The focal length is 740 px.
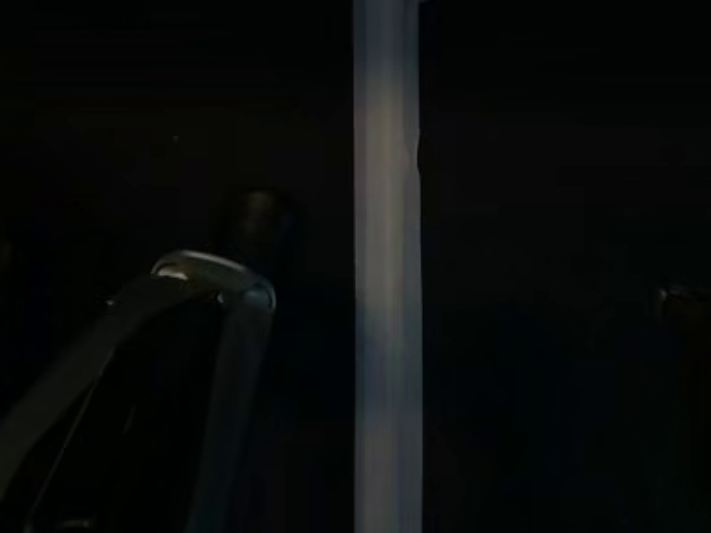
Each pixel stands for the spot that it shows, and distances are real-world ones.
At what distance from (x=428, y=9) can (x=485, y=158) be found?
0.474 ft

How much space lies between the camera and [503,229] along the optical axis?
0.674 metres

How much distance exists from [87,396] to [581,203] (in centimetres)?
64.0

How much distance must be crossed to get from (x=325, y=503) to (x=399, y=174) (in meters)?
0.317

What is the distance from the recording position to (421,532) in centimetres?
72.1

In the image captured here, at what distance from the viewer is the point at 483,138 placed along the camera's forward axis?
26.04 inches

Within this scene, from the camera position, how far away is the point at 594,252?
67.8cm

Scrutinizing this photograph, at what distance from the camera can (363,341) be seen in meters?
0.689

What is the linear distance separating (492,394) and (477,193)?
19.1cm

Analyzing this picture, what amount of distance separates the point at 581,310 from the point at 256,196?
32.0 cm

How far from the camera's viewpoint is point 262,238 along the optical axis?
2.029 ft

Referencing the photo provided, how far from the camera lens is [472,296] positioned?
2.243 ft

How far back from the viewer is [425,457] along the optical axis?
2.323 ft

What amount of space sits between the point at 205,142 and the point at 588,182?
1.158ft

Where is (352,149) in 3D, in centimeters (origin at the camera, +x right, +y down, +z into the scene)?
(-0.2, -10.7, 66.2)

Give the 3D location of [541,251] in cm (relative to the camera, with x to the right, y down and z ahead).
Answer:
(17.4, -1.5, 67.8)

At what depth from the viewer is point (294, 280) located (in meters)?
0.681

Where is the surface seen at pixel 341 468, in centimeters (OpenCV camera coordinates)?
(-1.2, 18.9, 70.8)
